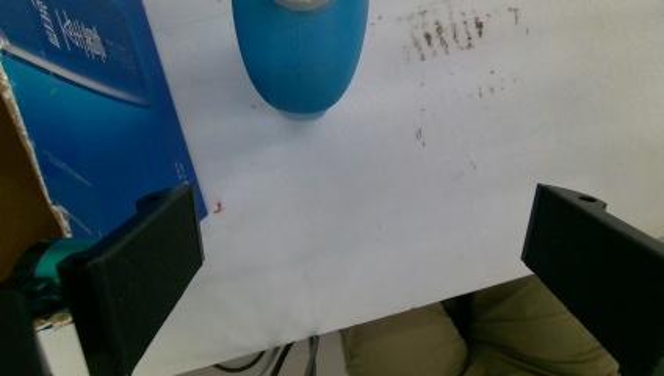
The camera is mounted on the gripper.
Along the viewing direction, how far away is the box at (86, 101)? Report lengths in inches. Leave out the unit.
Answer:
6.4
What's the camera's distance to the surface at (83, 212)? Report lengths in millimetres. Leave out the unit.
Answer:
143
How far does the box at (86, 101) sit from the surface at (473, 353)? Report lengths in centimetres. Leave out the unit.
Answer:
53.1
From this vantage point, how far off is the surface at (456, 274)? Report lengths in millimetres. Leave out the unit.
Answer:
329
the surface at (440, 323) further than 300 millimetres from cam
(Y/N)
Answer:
Y
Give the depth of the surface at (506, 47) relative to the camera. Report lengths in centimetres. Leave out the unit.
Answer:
29.5
